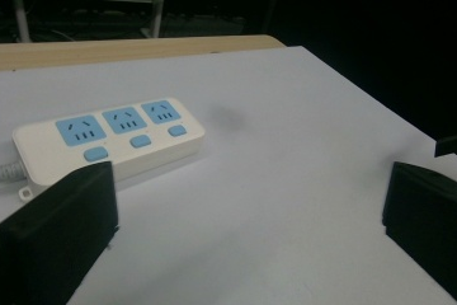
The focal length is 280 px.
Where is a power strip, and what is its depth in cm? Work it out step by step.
Location: (140, 136)
Edge pixels: (25, 163), (198, 124)
Size in pixels = sqrt((198 - 25)**2 + (163 - 124)**2) = 177 px
Actual size ~ 16.1 cm
Depth = focal length * actual size / size in pixels = 280 * 16.1 / 177 = 25.5 cm
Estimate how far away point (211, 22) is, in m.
2.153
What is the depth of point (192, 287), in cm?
21.6
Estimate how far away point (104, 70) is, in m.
0.370
